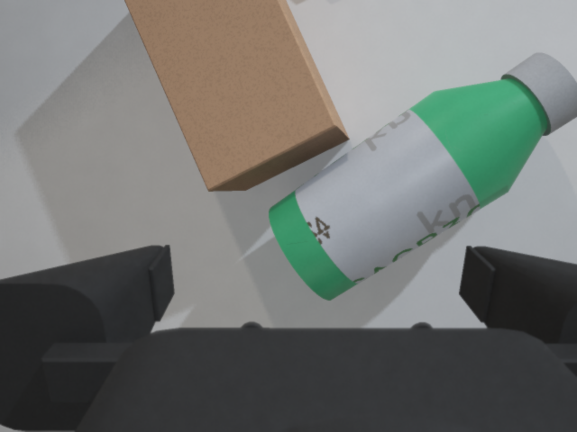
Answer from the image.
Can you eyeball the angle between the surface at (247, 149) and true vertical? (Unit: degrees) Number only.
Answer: 90
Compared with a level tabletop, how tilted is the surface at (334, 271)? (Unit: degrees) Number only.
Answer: 32
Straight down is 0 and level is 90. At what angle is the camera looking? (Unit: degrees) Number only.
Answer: 15
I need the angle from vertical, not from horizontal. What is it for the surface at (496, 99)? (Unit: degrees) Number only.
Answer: 54
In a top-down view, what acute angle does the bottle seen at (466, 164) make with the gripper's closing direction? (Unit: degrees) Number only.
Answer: 35
